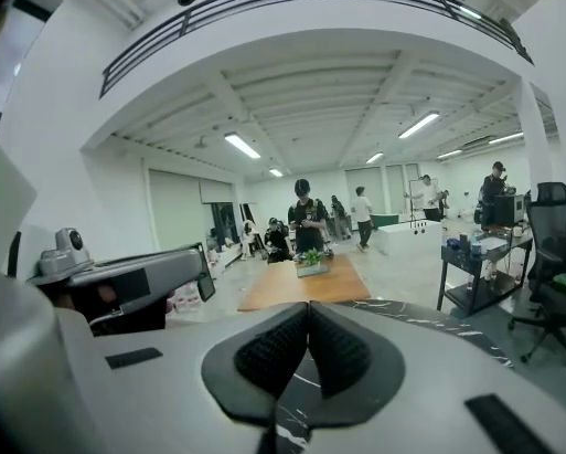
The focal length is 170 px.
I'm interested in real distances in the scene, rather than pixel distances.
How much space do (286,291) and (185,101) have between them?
237.7 centimetres

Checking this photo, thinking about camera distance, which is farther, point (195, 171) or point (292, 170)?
point (292, 170)

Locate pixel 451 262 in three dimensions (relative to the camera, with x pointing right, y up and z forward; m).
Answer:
(1.562, -0.361, 1.085)

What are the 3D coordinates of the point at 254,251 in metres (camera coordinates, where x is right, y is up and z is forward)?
(-0.960, -0.809, 5.566)

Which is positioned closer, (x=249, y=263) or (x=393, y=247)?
(x=393, y=247)

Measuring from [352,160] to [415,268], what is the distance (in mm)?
3583

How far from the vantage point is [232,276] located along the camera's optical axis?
395.8cm

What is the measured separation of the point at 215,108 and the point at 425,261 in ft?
14.561

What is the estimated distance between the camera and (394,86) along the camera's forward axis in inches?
53.46

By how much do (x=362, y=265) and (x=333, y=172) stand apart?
3062 millimetres

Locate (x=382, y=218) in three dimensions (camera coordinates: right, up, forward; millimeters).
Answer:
(3121, 260, 4681)

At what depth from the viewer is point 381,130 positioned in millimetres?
3011

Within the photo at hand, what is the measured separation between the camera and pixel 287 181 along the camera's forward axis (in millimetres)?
4992

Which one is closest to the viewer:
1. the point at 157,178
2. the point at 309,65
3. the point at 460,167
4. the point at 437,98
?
the point at 309,65

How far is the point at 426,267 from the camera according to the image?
93.51 inches

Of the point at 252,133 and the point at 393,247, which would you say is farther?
the point at 393,247

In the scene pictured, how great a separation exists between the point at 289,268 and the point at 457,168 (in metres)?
6.294

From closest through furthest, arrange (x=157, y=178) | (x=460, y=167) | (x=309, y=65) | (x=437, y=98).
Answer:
(x=309, y=65) → (x=437, y=98) → (x=157, y=178) → (x=460, y=167)

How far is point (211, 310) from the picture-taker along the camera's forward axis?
2.569 metres

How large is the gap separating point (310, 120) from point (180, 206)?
323.4cm

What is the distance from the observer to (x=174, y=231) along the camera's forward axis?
10.813ft

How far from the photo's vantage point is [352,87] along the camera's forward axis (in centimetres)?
165.0

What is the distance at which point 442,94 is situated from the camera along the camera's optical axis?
1396mm
